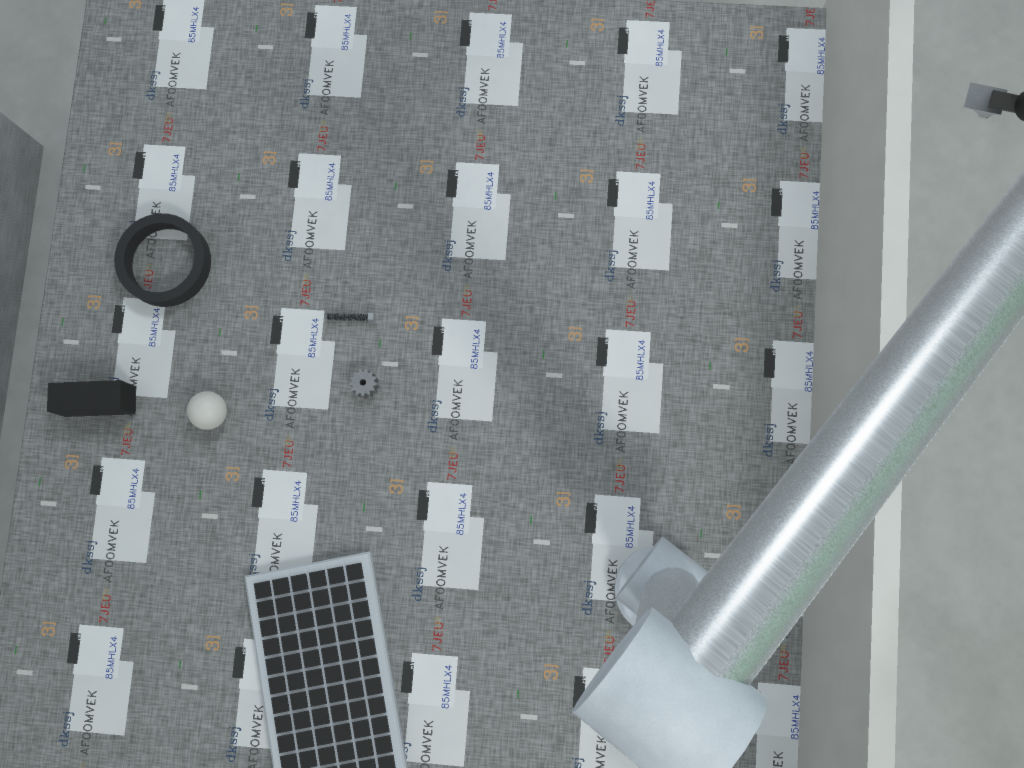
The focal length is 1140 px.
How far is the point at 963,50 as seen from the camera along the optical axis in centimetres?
186.8

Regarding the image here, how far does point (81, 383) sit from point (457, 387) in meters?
0.385

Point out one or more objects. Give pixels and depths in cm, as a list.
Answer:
- gear [361,380]: 118.4 cm

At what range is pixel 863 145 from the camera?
40.05 inches

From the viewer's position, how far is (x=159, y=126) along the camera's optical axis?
4.124 ft

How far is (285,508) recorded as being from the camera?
1.182 metres

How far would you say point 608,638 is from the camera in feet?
3.754

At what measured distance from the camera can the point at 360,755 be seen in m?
1.122

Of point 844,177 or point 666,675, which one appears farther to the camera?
point 844,177

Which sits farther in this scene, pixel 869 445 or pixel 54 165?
pixel 54 165

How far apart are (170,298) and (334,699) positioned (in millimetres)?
447

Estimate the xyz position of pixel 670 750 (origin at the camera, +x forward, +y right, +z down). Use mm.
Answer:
(539, 75, 173)

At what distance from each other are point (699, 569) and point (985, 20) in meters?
1.340

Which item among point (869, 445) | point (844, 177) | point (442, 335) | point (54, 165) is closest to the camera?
point (869, 445)

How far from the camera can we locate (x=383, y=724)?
112.6cm

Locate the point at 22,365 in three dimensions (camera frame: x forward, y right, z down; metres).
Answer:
(1.868, -0.800, -0.030)

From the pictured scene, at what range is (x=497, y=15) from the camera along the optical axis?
1257 millimetres

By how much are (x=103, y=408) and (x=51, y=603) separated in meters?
0.210
